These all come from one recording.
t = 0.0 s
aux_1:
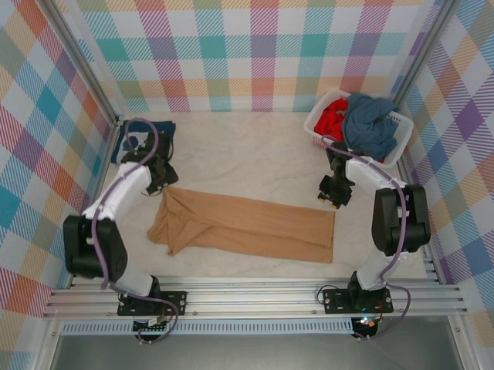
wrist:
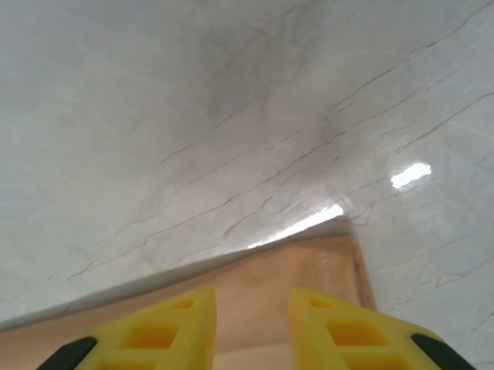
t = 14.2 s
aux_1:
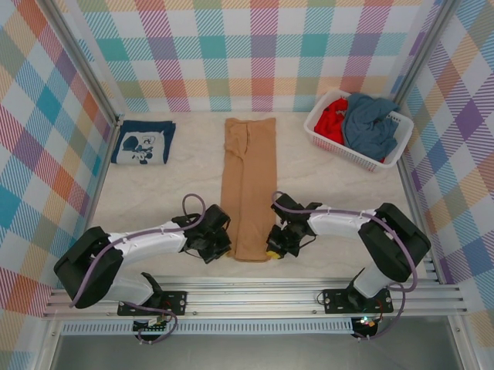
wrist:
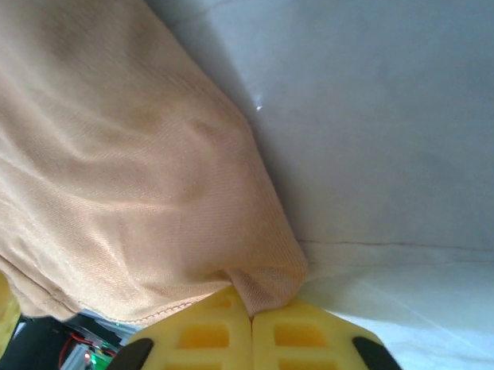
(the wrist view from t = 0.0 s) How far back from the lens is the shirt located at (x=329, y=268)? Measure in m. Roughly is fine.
approx. 0.13m
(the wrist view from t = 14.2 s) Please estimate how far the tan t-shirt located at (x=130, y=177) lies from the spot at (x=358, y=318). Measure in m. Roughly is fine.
approx. 0.07m
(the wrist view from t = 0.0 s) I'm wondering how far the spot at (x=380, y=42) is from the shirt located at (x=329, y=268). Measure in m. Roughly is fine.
approx. 0.09m
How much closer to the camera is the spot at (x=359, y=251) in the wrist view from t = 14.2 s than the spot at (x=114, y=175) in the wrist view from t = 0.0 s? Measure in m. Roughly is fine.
0.06m
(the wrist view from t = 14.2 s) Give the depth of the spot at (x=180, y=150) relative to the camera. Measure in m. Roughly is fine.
approx. 0.06m
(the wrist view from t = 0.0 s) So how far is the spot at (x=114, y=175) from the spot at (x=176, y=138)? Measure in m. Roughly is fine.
approx. 0.03m
